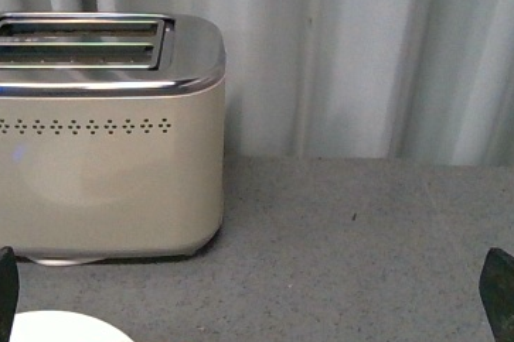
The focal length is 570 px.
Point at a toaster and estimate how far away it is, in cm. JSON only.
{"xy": [70, 126], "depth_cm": 42.0}
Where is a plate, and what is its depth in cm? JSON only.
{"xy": [44, 335], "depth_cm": 42.2}
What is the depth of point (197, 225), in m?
0.482
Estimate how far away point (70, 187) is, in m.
0.447
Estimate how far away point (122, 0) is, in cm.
59.2
